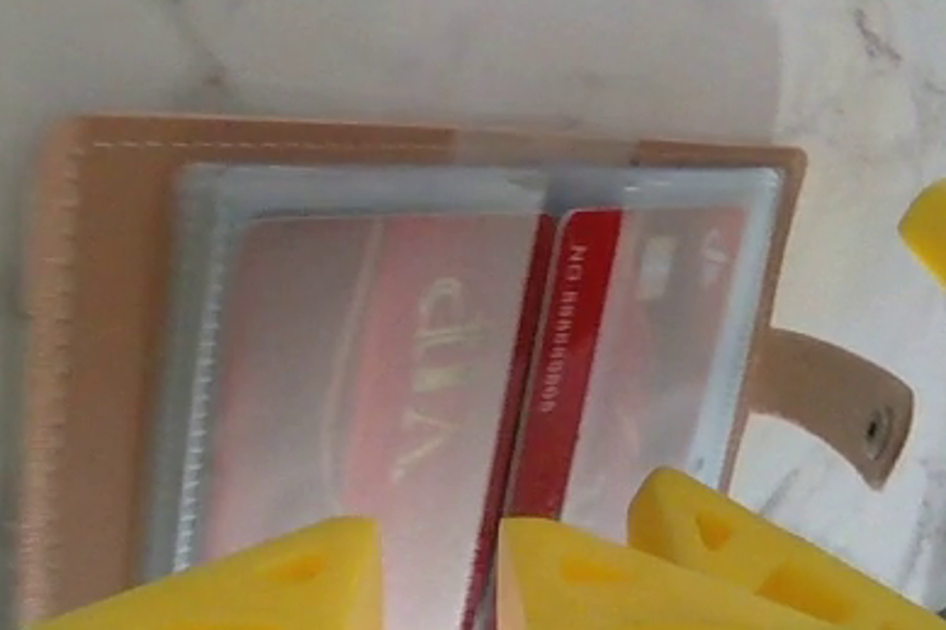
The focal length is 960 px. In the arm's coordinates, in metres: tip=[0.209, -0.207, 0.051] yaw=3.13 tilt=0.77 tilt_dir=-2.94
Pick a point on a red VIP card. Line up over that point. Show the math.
Red VIP card: pixel (361, 397)
Spot straight below the gripper: (262, 442)
Gap right in the picture ≈ 0.017 m
Gap up in the picture ≈ -0.001 m
Picture right, in the arm's axes = (cos(yaw), sin(yaw)) = (cos(3.13), sin(3.13)) = (-1.000, 0.012)
Picture up, in the arm's axes = (-sin(yaw), cos(yaw)) = (-0.012, -1.000)
Move = gap right · picture right + gap up · picture up = 0.017 · (-1.000, 0.012) + (-0.001) · (-0.012, -1.000) = (-0.017, 0.001) m
Target = tip + move = (0.209, -0.207) + (-0.017, 0.001) = (0.192, -0.206) m
Distance to move = √((-0.017)² + 0.001²) = 0.017 m
Lined up to begin with (within 0.02 m)? 0.017 < 0.02, so yes
